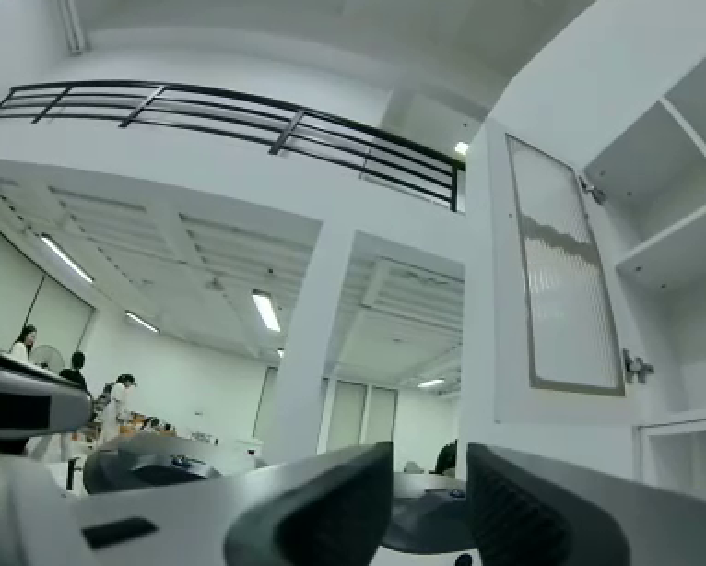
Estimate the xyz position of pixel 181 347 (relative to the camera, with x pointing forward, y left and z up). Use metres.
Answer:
(6.702, 4.364, -1.518)

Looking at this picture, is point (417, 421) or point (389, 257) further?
point (417, 421)

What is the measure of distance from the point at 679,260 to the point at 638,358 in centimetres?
23.9

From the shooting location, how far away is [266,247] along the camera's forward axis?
2.736m

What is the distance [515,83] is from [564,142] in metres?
1.225

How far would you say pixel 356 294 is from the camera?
288.6 cm

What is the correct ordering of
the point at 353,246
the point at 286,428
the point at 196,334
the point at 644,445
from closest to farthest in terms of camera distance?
the point at 644,445 → the point at 286,428 → the point at 353,246 → the point at 196,334

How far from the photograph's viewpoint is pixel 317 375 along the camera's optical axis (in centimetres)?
137.6

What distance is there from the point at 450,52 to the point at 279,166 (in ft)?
10.175

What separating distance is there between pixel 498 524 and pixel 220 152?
2.375 metres

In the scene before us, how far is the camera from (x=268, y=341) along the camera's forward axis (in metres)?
5.436

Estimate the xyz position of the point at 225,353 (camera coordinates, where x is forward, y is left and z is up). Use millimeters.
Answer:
(6865, 3235, -1687)

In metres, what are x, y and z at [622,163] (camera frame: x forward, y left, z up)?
(0.484, -0.674, 0.341)

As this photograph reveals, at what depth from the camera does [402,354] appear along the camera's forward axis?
471.3 centimetres

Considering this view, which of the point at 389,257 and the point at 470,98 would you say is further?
the point at 470,98

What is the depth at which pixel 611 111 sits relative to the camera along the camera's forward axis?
2.289 feet

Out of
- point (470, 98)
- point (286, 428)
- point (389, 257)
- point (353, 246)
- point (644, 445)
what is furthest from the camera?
point (470, 98)

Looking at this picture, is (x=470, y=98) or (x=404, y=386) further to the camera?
(x=404, y=386)

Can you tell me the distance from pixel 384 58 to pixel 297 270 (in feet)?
9.477

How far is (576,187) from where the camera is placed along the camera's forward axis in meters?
0.508

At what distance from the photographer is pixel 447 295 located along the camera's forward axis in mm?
2736

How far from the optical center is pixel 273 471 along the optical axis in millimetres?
73

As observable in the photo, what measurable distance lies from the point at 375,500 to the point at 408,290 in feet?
8.992
